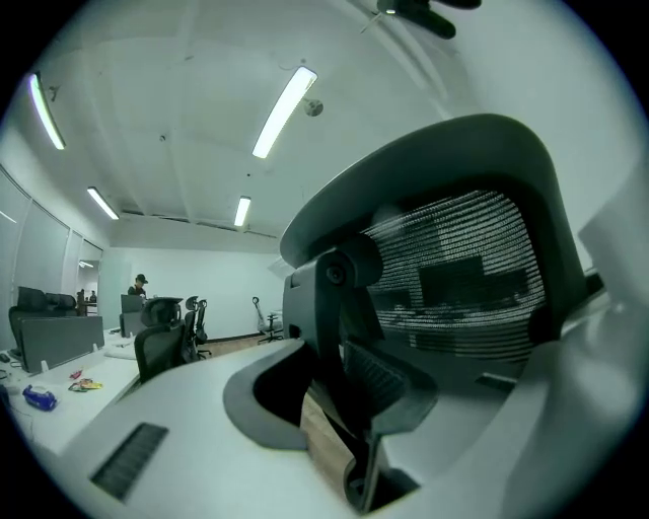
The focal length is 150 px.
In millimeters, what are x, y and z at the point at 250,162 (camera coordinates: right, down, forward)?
(-1257, -1654, 2191)

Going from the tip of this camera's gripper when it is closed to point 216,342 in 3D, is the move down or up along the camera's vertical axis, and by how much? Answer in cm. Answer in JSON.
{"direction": "down", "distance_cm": 203.7}

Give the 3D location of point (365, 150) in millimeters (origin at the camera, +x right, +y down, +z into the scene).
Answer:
(631, -1723, 2064)

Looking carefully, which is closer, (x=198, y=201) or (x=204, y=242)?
(x=198, y=201)

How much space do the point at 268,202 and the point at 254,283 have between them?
2.321 m

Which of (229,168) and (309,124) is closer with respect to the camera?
(309,124)

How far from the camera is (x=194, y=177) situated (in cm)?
219.4

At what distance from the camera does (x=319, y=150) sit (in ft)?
6.786

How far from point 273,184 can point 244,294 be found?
2.966 m

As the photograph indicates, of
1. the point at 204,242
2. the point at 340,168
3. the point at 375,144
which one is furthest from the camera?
the point at 204,242

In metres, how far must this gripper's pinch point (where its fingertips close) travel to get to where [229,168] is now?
3.205

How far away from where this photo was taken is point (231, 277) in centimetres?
383.7

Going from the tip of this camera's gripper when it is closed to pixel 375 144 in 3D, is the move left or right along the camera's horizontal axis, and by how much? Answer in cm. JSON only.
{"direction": "right", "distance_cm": 75.5}

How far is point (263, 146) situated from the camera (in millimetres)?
1448

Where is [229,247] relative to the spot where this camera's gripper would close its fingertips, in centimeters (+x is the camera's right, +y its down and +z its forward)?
(-277.5, -41.0, 390.6)

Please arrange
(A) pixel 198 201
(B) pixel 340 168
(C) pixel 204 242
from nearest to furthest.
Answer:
(B) pixel 340 168 → (A) pixel 198 201 → (C) pixel 204 242

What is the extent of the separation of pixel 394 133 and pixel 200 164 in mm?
3196

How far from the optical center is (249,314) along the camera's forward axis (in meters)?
3.847

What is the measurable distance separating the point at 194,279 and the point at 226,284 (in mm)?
874

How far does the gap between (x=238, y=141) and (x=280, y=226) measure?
2.719 m

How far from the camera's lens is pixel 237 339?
3467mm

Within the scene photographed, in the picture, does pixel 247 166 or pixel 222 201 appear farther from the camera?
pixel 222 201

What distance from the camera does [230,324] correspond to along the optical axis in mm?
3482

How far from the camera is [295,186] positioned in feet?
9.245

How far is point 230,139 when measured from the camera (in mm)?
1701

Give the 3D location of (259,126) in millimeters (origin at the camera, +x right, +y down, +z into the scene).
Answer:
(-907, -1842, 1607)

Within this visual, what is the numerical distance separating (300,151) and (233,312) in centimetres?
402.2
